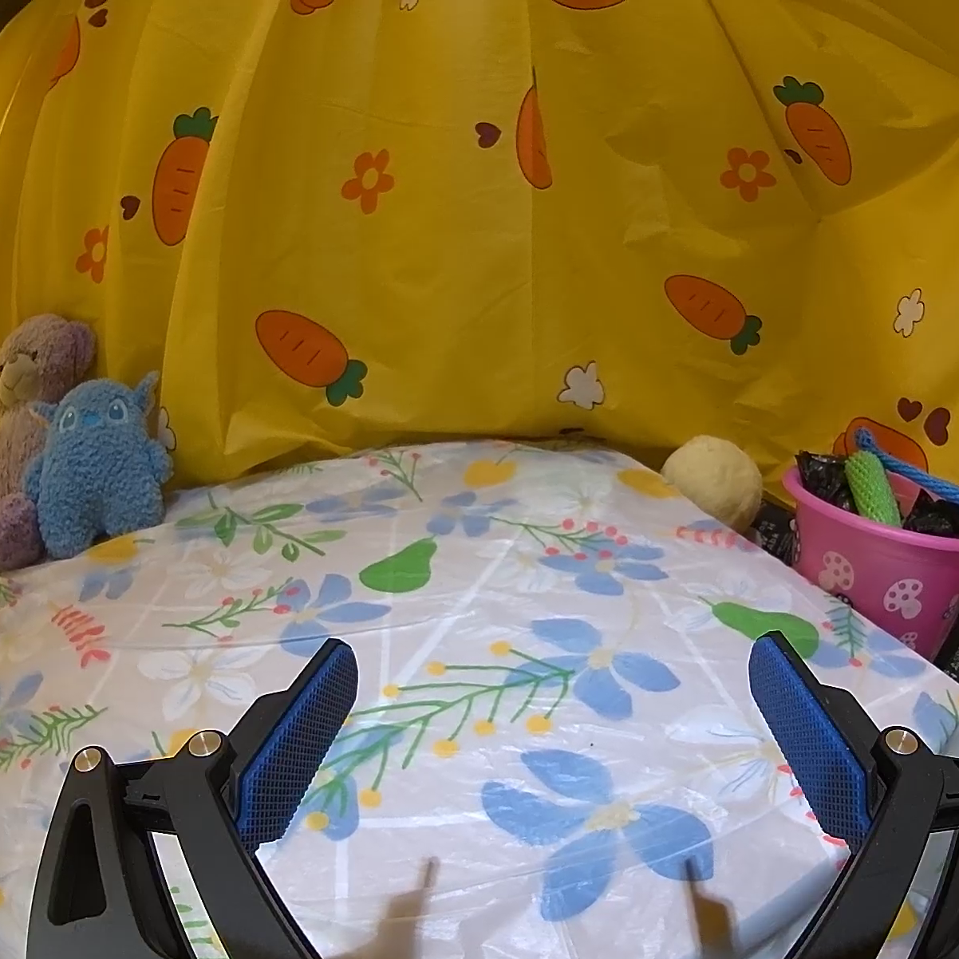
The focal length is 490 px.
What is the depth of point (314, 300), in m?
0.509
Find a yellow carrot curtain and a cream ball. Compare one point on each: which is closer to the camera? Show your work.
Yellow carrot curtain: at (559, 240), depth ≈ 48.7 cm
Cream ball: at (711, 487), depth ≈ 58.0 cm
Depths: 48.7 < 58.0
Closer: yellow carrot curtain
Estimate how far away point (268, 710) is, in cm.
7.2
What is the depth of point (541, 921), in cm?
13.9
